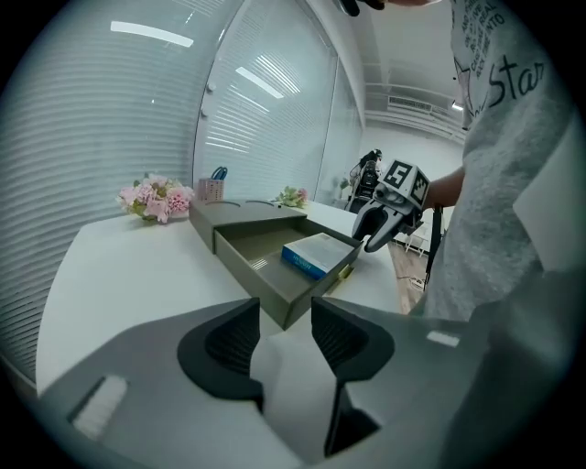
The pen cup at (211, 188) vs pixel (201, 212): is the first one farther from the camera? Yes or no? yes
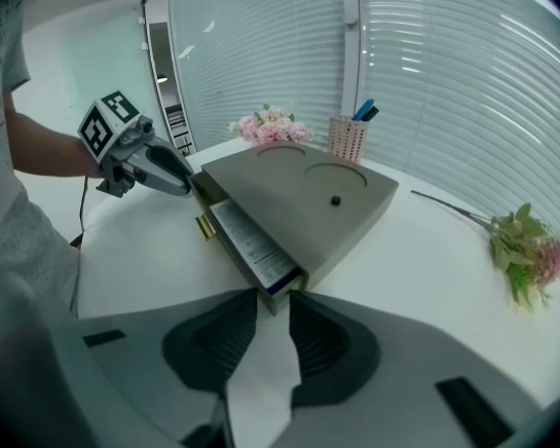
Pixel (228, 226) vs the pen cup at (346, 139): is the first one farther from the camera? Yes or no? no
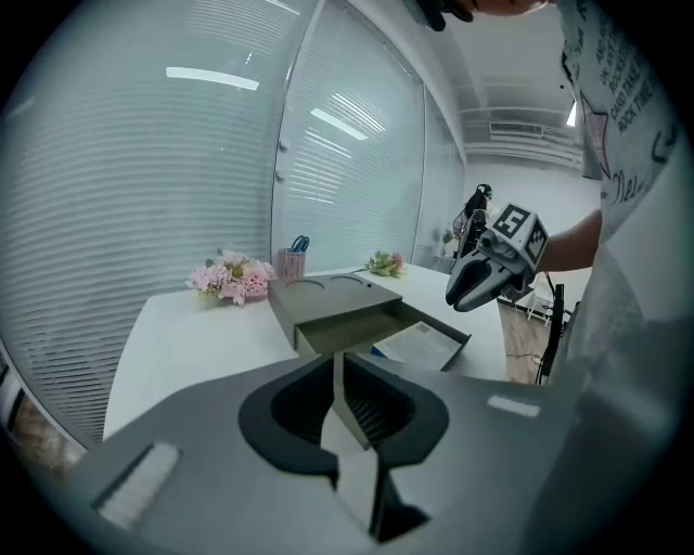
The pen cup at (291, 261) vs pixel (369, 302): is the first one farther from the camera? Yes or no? yes
